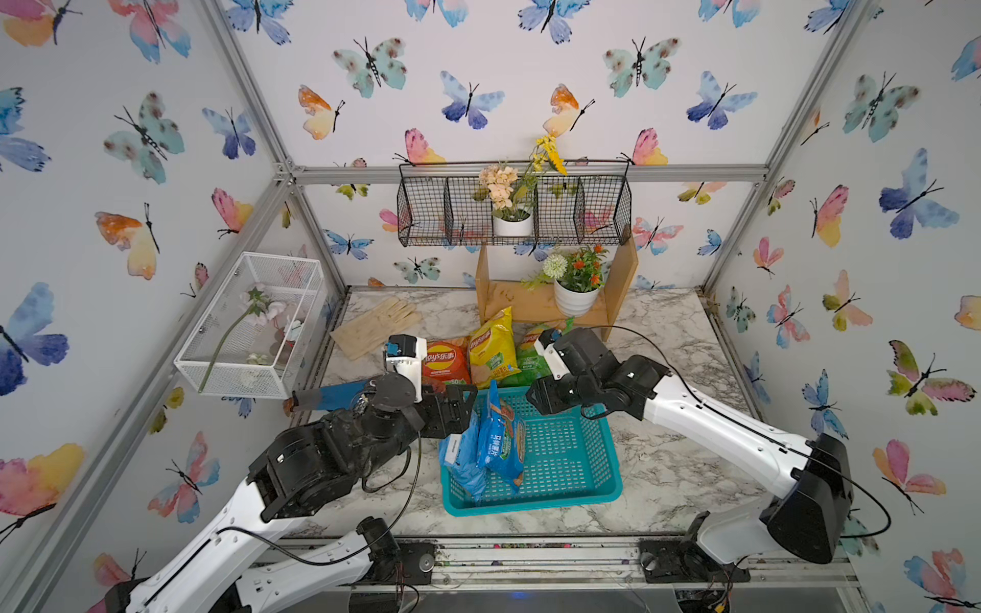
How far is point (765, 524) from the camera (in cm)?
48.9
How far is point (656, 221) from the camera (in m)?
1.08
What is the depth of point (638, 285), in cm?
123.9
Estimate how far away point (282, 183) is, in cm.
91.4
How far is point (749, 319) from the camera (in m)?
1.07
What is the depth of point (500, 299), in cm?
110.4
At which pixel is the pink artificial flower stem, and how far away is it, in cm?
(260, 308), 76.1 cm
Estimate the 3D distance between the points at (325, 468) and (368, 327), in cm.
78.8
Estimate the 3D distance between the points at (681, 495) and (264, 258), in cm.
99.8
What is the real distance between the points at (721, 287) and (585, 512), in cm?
81.8
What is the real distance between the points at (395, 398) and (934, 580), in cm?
86.4
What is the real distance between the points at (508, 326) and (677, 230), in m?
0.56
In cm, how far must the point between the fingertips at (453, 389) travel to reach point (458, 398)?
9.7
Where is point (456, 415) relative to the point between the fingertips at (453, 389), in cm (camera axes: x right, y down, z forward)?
1.6, 2.0, -9.4
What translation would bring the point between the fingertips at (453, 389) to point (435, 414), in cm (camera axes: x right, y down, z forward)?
-1.0, 1.6, -10.7
